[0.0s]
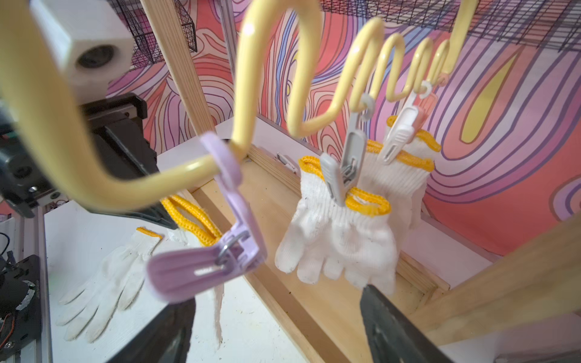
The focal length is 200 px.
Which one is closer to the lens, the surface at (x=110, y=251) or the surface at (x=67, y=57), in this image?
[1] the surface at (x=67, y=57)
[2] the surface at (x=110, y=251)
[1]
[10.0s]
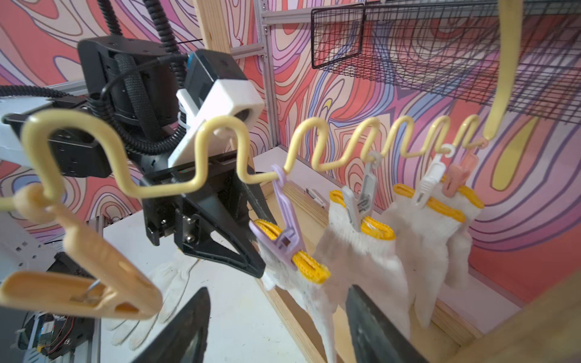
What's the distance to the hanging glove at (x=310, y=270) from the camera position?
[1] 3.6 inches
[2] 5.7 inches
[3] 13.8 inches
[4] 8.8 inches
[2]
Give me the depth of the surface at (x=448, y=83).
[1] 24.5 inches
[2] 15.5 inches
[2]
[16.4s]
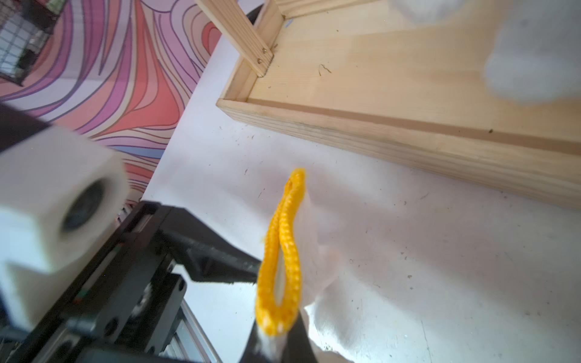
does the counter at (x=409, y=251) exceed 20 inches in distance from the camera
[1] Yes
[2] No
[2]
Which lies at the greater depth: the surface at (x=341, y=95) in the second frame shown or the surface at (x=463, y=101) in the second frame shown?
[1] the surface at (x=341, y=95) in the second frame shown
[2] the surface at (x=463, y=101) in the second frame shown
[1]
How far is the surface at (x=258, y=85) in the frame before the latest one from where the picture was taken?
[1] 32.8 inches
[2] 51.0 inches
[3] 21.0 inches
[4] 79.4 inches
[1]
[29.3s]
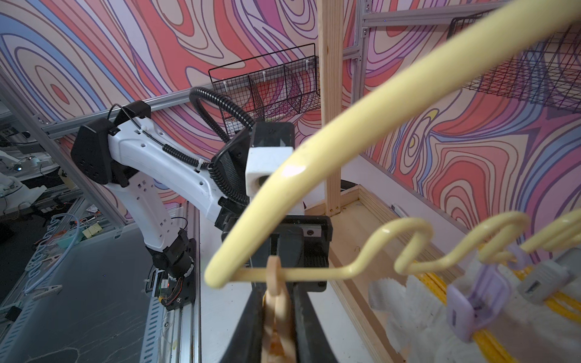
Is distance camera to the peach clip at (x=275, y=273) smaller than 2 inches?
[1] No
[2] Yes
[1]
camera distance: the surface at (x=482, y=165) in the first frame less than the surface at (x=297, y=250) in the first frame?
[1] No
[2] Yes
[1]
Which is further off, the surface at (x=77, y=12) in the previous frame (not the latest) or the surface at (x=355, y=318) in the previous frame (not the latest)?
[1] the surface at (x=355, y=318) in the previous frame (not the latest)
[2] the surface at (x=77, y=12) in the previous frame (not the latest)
[2]
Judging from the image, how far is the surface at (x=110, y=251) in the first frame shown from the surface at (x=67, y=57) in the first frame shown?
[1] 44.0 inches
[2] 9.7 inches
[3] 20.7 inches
[3]
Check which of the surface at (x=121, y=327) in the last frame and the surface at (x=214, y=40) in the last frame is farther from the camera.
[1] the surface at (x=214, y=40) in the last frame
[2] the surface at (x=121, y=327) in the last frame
[1]
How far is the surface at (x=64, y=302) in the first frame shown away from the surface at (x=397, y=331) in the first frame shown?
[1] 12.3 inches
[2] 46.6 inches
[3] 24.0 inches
[3]
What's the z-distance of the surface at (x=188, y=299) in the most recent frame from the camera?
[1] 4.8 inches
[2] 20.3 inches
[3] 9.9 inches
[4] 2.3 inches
[2]
